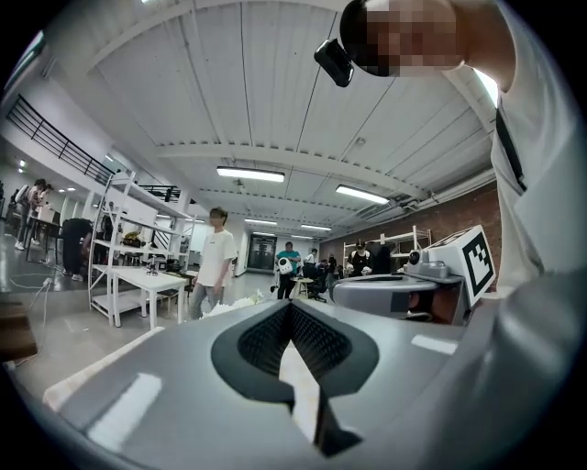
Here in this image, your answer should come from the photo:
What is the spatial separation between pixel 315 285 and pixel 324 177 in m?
3.005

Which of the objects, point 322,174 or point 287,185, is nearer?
point 322,174

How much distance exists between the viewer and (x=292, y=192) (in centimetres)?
367.1

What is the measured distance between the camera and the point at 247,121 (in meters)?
1.571

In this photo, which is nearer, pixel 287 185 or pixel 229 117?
pixel 229 117

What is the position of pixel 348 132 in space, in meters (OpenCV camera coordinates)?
(0.790, -1.417, 1.623)

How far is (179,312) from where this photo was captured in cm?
139.8

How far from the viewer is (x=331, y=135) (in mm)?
1723

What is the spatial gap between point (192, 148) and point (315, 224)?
438.1 centimetres

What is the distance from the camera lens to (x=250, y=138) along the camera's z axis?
188.5 cm

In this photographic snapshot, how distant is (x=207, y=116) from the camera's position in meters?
1.408

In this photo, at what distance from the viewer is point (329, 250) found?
5.924m

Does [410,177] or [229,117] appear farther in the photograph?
[410,177]

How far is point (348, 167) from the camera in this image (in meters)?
2.254

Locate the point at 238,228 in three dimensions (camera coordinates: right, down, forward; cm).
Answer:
(-205.8, -18.7, 507.5)

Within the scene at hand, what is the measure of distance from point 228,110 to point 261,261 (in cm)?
495.4

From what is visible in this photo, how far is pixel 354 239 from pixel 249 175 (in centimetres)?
490.8

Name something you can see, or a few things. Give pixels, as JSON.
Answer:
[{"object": "flowers", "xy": [220, 310]}]
